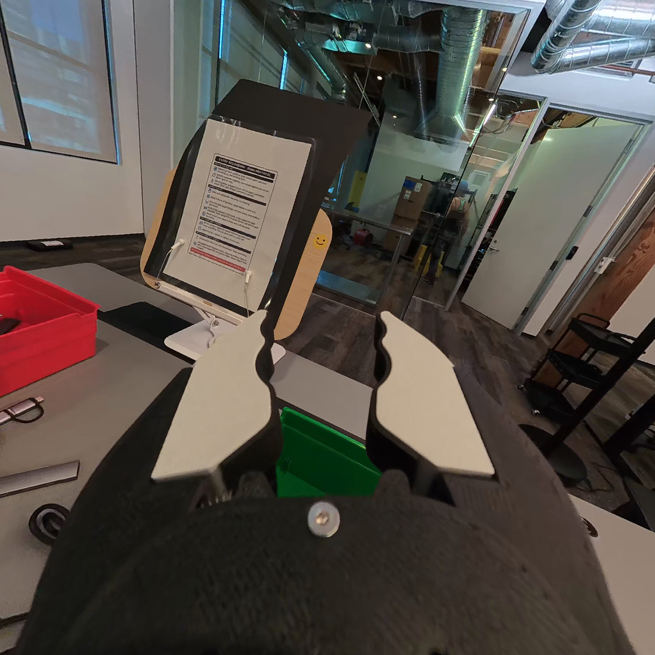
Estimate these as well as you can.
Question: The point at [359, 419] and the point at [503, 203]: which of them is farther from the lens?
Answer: point at [503, 203]

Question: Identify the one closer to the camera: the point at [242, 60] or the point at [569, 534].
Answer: point at [569, 534]

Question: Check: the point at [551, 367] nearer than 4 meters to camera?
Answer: yes

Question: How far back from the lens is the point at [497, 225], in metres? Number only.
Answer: 3.96

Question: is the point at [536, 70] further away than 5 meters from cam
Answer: no

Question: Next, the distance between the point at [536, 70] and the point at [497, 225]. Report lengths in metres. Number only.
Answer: 1.85

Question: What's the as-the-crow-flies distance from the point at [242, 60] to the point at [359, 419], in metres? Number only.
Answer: 5.17

